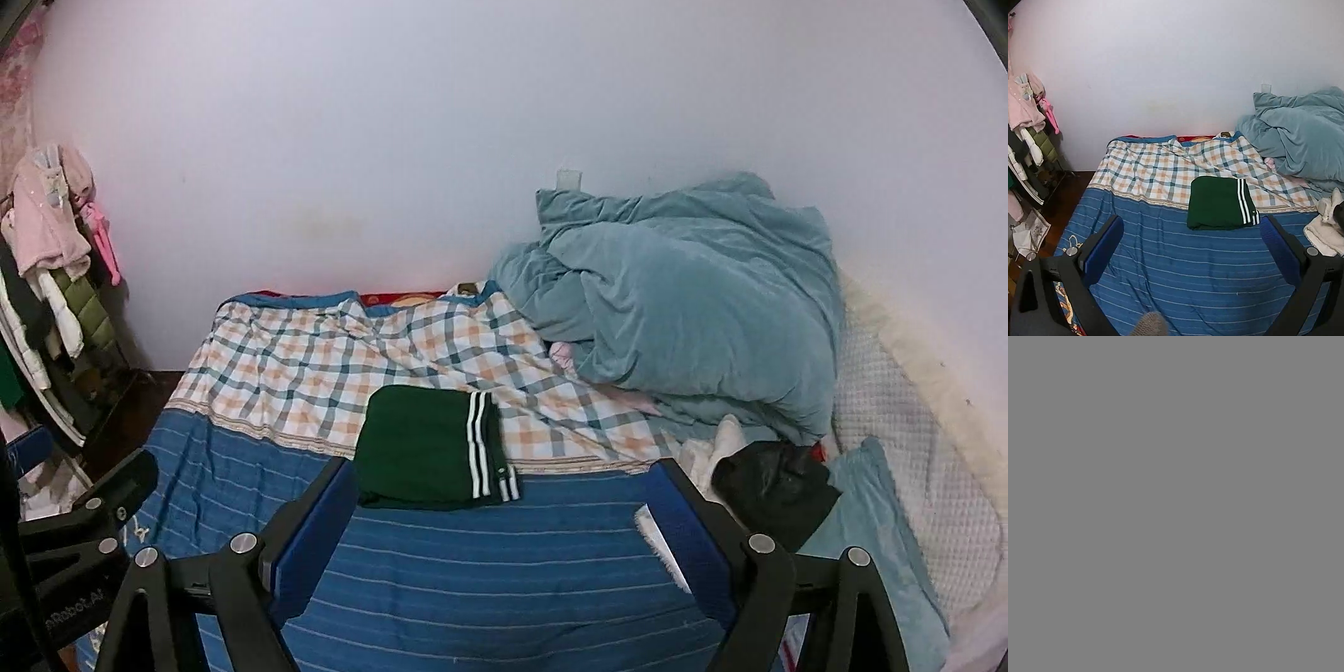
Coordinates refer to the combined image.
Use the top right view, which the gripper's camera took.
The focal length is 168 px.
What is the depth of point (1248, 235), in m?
0.668
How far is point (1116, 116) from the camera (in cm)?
120.6
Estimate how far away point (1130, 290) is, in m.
0.508
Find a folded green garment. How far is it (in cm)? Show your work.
Location: (1220, 206)
Opposite edges: (1188, 203), (1253, 203)
Size in pixels = 1253 − 1188 = 65 px
Physical size ≈ 31.7 cm
Distance from the camera = focal length × physical size ÷ size in pixels = 168 × 31.7 ÷ 65 = 81.9 cm
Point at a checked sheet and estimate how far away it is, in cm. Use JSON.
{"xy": [1162, 169], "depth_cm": 103.7}
